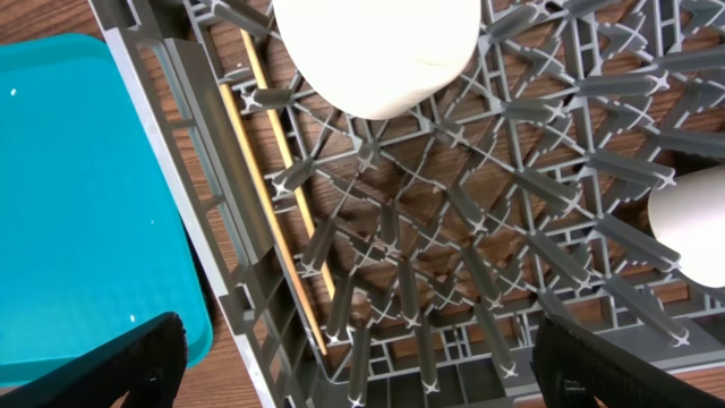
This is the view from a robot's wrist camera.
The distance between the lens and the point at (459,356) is 32.5 centimeters.
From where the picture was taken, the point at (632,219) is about 28.9 centimeters away.
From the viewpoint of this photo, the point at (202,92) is 24.8 centimeters away.
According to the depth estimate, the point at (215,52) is 28.2 centimeters from the camera.
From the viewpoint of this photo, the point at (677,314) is 30.6 centimeters away.
